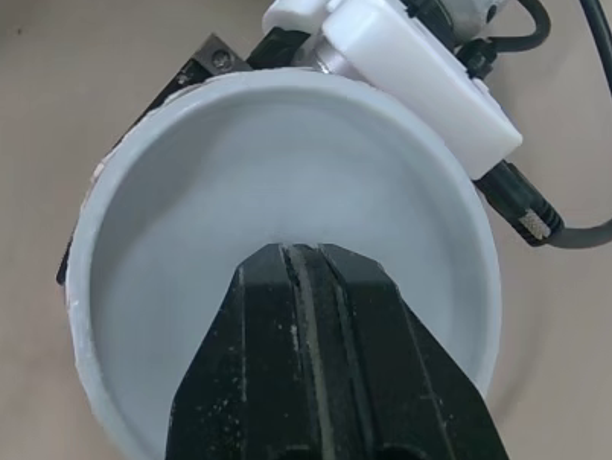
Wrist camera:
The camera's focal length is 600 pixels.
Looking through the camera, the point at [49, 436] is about 19.7 cm away.
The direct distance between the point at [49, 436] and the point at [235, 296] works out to 16.0 cm.
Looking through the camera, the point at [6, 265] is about 19.4 cm away.
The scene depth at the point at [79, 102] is 20.3 cm.
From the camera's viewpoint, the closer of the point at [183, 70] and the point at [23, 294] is the point at [183, 70].
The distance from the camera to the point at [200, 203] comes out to 9.8 cm.
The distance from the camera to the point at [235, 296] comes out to 7.3 cm.
